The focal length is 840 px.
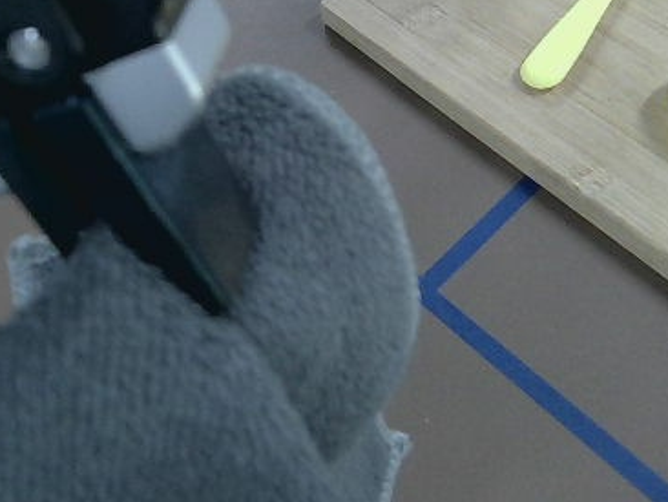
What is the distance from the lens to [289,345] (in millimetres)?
132

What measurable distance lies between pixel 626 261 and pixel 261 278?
1.024ft

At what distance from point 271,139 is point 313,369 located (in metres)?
0.037

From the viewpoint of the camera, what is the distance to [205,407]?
0.124 meters

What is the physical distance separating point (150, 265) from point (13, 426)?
31 millimetres

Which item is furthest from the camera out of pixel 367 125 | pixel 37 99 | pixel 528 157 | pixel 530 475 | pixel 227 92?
pixel 367 125

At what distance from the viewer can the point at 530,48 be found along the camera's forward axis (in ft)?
1.488

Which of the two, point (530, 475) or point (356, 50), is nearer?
point (530, 475)

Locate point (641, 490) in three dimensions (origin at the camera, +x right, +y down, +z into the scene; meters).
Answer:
(0.121, 0.094, 0.360)

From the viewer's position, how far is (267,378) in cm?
12.8

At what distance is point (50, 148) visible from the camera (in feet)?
0.357

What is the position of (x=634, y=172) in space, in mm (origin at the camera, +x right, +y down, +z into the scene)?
(140, -38, 413)

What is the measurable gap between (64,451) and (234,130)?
55 mm

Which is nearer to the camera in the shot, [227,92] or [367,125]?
[227,92]

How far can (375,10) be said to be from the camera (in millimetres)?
478

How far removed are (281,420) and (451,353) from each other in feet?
0.893

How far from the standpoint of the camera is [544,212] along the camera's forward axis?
0.424m

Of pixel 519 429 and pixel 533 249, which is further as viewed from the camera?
pixel 533 249

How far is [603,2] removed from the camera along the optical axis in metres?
0.457

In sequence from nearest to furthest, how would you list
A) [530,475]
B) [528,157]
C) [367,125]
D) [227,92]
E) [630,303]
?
[227,92], [530,475], [630,303], [528,157], [367,125]

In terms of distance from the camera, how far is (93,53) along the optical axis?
101 millimetres

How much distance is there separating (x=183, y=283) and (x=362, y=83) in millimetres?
366

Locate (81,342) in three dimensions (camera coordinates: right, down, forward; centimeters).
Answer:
(-3.7, 1.3, 12.1)
